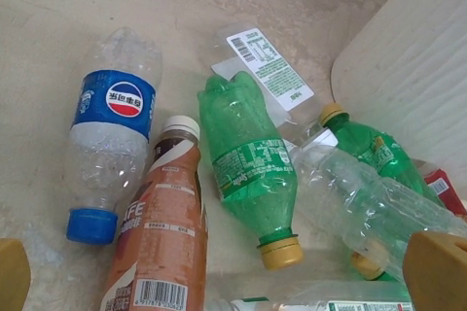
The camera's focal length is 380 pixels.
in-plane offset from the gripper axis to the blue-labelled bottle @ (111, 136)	left by 0.07 metres, down by 0.05 metres
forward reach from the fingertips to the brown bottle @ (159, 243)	0.09 metres
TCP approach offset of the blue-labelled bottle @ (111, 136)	0.15 metres
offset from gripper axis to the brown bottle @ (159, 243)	left by 0.03 metres, down by 0.09 metres
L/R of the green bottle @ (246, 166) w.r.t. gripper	right
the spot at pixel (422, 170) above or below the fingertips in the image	above
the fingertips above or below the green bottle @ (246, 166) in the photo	below
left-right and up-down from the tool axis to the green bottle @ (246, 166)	right by 0.03 metres, down by 0.09 metres
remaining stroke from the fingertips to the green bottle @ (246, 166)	0.17 metres
